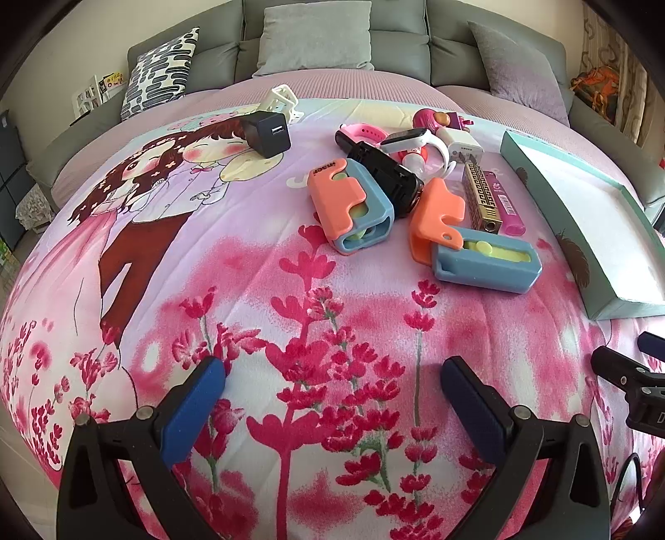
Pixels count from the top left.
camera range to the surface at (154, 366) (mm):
104
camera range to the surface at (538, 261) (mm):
115
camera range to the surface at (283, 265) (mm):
140
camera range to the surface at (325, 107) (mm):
305
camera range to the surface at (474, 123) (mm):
290
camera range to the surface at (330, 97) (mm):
393
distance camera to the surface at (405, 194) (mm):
149
